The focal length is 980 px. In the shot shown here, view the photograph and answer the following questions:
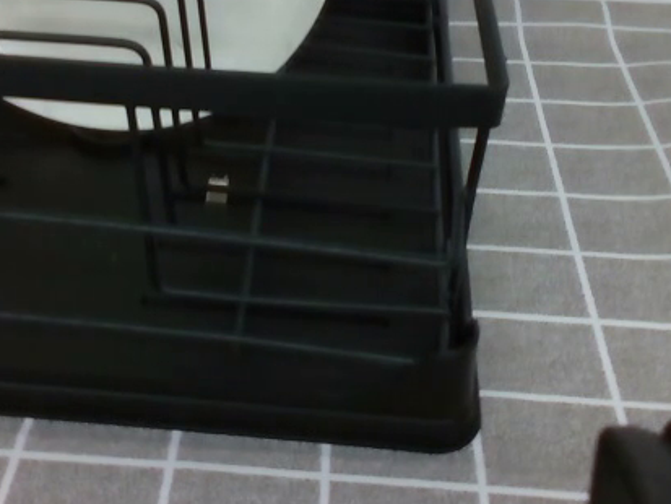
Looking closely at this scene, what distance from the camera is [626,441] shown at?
11.2 cm

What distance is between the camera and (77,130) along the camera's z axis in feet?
1.318

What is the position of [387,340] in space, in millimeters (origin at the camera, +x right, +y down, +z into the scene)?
(17, 29, 324)

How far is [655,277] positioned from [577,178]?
6.4 centimetres

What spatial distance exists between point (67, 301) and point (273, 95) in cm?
12.1

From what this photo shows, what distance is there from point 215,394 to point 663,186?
217mm

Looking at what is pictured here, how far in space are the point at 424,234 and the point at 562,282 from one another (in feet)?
0.170

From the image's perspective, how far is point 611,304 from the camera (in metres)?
0.357

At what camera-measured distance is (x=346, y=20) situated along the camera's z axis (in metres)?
0.484

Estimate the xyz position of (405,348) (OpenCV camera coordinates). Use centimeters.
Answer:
(2.3, 3.1, 32.2)

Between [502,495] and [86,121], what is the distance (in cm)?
21.4

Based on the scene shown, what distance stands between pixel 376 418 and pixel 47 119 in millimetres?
207

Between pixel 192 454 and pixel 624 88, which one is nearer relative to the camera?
pixel 192 454

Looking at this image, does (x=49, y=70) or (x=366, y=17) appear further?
(x=366, y=17)

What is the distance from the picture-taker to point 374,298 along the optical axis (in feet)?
1.106

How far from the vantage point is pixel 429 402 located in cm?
30.3

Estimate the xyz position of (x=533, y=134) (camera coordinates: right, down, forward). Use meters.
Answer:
(0.087, -0.052, 0.441)

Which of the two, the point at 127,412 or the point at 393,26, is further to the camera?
the point at 393,26

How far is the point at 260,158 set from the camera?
396 mm

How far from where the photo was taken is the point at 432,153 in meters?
0.402

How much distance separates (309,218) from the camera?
0.371m
